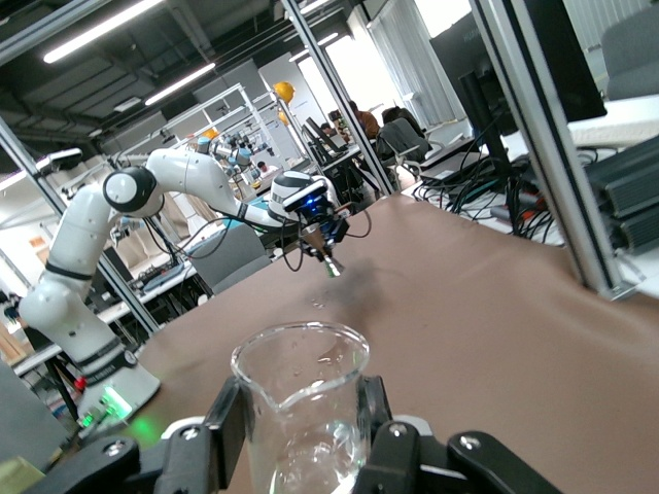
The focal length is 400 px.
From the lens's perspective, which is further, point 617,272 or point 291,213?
point 291,213

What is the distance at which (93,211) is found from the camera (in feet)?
3.12

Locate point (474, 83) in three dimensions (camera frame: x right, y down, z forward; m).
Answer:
(0.358, -0.416, 0.999)

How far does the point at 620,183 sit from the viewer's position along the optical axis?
1.892ft

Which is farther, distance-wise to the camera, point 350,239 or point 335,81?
point 335,81

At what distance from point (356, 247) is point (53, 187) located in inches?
47.33

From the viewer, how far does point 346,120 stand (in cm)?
157.2

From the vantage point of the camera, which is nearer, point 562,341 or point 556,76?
point 562,341

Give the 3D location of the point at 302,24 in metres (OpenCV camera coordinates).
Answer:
(-0.110, -0.830, 1.462)

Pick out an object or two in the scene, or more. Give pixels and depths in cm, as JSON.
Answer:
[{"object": "cup", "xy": [301, 395], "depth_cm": 13.9}]

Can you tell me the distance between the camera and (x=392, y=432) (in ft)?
0.37

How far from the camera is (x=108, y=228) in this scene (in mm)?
991

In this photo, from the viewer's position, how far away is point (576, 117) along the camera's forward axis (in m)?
0.83

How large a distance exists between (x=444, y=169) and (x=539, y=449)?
1152mm

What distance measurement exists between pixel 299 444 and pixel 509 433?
1.257ft

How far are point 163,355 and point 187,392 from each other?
42.8cm

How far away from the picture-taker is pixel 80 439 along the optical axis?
970 mm

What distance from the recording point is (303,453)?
14.5cm
